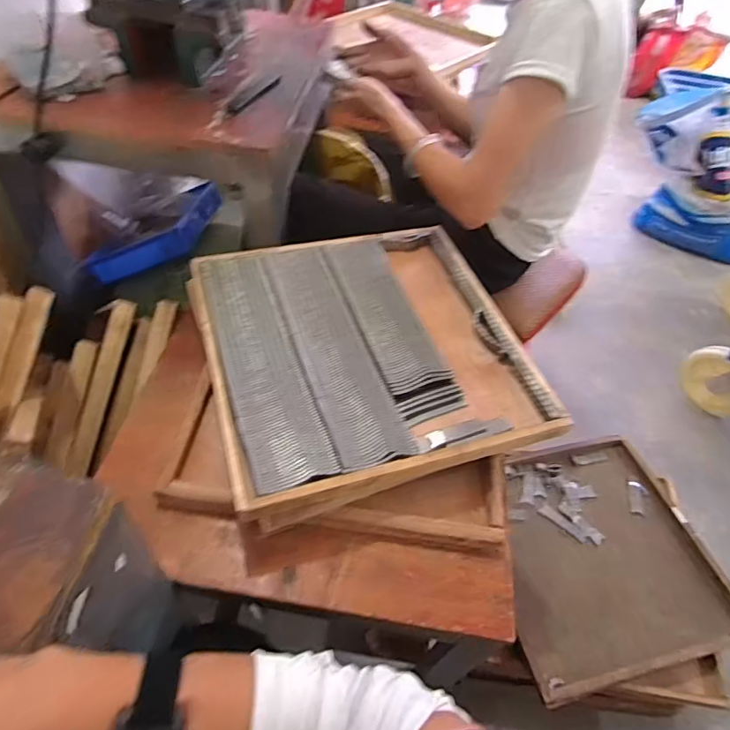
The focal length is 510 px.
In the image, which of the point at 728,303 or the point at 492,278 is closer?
the point at 492,278

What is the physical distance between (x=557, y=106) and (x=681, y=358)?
105.5 cm

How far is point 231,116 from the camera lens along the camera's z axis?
74.0 cm

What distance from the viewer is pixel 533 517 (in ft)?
3.18

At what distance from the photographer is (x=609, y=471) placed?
104.8cm

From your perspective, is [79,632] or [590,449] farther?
[590,449]

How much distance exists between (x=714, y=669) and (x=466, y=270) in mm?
762

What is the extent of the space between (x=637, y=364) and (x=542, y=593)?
883 mm

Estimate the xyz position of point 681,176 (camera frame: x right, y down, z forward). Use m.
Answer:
(1.193, -0.710, 1.927)

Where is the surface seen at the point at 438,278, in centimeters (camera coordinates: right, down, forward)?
(11.1, -13.3, 77.5)

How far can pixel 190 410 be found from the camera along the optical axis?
0.64 meters

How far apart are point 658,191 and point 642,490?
4.565ft

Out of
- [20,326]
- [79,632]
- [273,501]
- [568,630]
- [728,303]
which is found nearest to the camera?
[79,632]

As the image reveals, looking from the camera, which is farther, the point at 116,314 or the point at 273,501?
the point at 116,314

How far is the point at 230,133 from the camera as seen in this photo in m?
0.71

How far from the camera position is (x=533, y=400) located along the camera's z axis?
2.110 ft

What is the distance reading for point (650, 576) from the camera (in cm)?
90.6

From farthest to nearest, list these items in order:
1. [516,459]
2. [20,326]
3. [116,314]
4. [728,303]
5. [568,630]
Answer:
[728,303] → [516,459] → [568,630] → [116,314] → [20,326]

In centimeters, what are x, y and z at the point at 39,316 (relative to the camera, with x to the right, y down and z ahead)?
(-42.3, -6.3, 64.6)

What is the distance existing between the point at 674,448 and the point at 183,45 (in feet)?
4.55

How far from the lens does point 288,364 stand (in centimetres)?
62.4

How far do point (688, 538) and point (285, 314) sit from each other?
2.785ft

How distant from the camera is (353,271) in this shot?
2.408 ft
